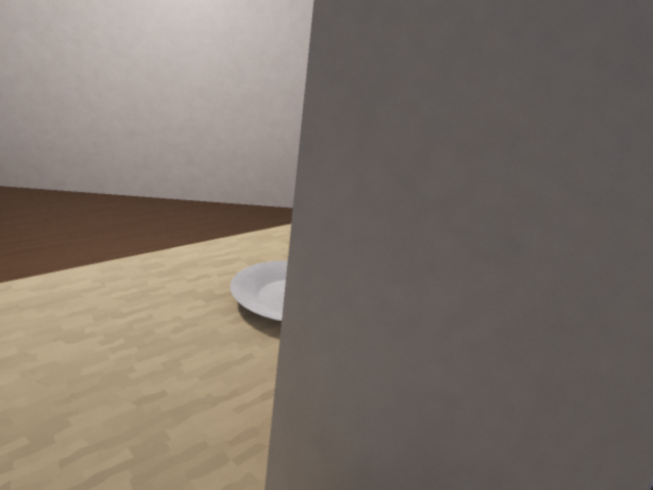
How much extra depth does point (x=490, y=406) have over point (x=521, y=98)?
1.4 inches
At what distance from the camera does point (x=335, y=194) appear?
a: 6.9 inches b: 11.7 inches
b
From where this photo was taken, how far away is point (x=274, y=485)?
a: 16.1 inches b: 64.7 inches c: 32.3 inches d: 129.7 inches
a
